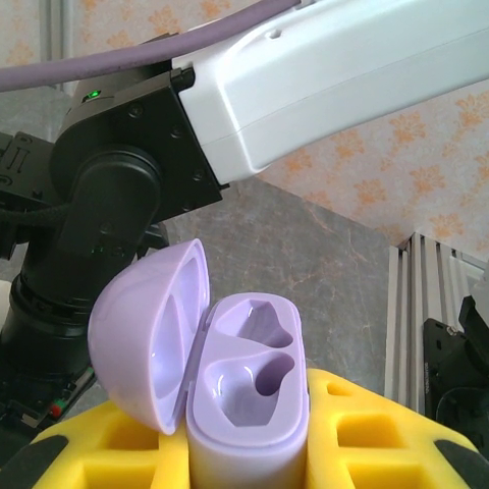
To push the rounded lid off the nearer of the photo's left and right edges, which side of it do I poke, right or left?
right
To look directly at the rounded lid, should a person facing the camera head-on turn left or right?
right
